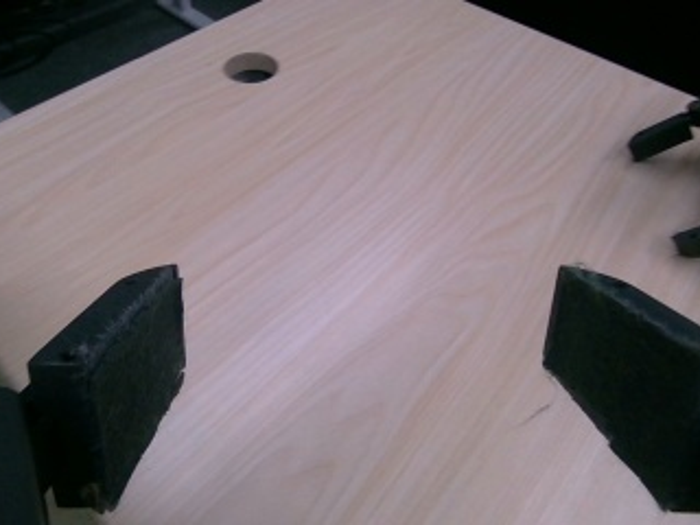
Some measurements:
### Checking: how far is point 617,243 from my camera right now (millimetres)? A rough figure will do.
334

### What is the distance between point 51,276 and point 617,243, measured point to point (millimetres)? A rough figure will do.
372

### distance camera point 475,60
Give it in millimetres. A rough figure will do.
456

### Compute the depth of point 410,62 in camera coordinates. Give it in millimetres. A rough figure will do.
446

